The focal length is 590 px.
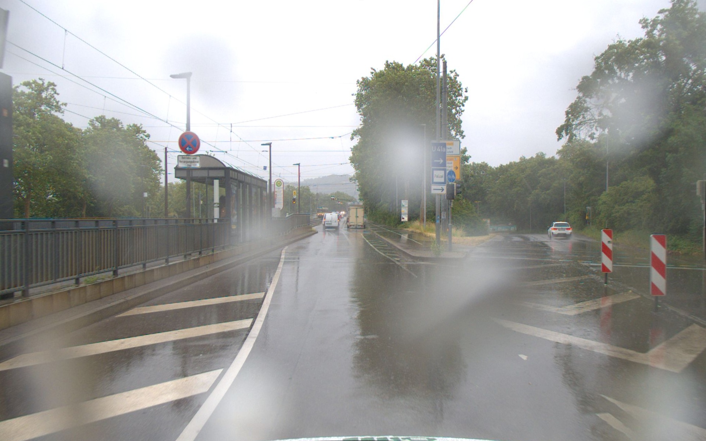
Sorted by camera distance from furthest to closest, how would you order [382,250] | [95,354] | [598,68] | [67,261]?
[382,250]
[598,68]
[67,261]
[95,354]

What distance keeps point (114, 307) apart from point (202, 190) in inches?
280

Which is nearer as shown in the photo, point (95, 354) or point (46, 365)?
point (46, 365)

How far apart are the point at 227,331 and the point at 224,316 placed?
1209 mm

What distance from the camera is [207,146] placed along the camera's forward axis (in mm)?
15878

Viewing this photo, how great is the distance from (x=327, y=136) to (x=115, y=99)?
8607 mm

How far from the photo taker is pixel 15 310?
7.11m

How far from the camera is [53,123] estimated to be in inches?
2185

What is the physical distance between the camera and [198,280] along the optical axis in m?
13.7

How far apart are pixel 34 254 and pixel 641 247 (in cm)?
3075

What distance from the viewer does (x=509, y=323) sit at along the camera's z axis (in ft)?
29.1

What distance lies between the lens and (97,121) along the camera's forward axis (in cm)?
7844

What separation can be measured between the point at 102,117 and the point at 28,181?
25670mm

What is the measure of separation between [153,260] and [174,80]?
533 cm

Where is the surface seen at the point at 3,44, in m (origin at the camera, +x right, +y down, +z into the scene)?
(-4.54, -2.10, 7.57)

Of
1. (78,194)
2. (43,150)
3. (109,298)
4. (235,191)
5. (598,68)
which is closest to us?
(109,298)

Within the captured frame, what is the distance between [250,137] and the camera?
16.1 m

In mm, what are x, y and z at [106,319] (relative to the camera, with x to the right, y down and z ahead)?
(-3639, 1416, 8566)

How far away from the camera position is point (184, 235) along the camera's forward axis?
14.6 meters

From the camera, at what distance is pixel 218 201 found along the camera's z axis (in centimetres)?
1994

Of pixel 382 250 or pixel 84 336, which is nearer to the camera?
pixel 84 336

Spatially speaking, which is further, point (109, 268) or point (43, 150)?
point (43, 150)

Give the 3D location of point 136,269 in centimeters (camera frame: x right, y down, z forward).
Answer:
(-438, 100, 1169)
